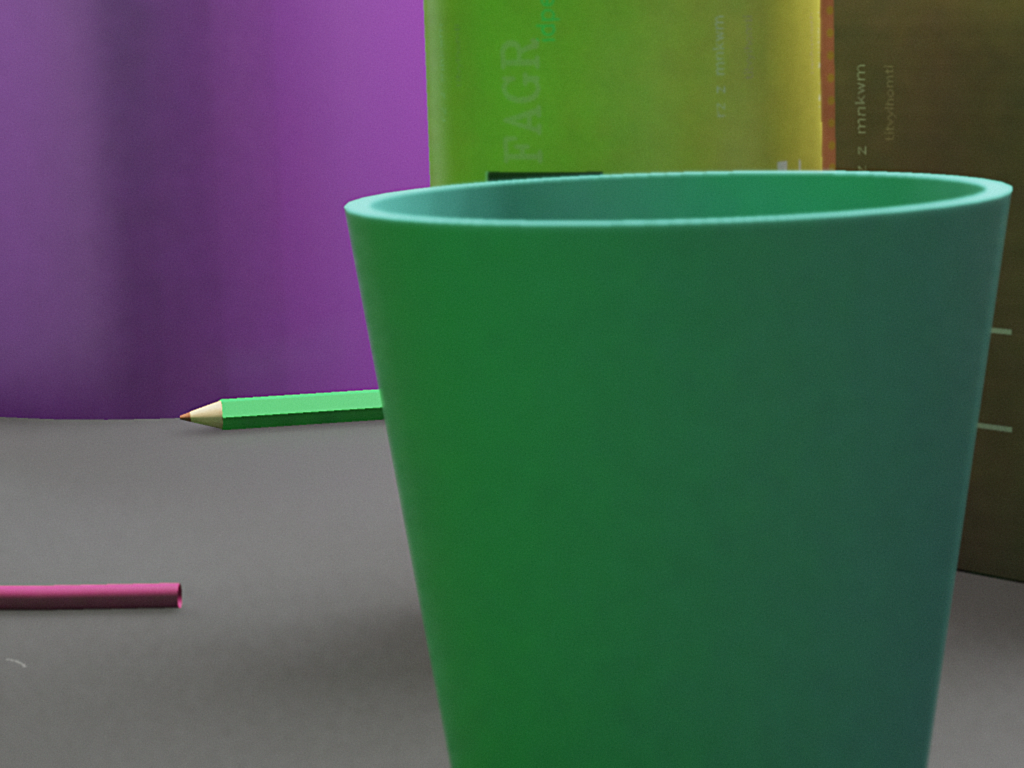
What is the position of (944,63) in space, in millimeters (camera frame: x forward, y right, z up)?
(476, 80, 59)

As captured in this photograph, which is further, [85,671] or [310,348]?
[310,348]

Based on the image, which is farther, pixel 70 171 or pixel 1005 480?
pixel 70 171

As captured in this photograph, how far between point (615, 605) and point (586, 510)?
0.47 inches

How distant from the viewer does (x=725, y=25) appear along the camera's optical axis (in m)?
0.417

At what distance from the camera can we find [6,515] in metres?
0.575

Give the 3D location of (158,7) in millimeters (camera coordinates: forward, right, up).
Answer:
(687, -94, 100)

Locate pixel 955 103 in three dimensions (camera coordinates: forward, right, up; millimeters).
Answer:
(475, 82, 52)

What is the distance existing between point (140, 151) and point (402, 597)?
24.8 centimetres

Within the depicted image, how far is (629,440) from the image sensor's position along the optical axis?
0.291 meters

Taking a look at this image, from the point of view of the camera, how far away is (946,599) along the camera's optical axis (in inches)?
12.54

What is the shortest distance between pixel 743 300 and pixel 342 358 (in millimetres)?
436

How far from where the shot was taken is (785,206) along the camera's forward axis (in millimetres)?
358

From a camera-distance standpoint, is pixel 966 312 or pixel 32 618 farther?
pixel 32 618

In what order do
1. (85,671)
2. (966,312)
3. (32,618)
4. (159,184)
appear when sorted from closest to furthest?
1. (966,312)
2. (85,671)
3. (32,618)
4. (159,184)

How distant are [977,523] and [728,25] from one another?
0.389 feet

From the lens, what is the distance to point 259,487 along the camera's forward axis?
1.966 ft

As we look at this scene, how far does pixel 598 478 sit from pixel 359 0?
1.412 ft

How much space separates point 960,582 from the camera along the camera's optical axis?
48.0cm

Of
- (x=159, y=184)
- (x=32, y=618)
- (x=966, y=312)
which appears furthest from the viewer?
(x=159, y=184)

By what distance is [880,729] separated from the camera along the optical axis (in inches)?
12.20

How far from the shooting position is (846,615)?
11.87 inches

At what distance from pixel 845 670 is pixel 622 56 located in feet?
0.466
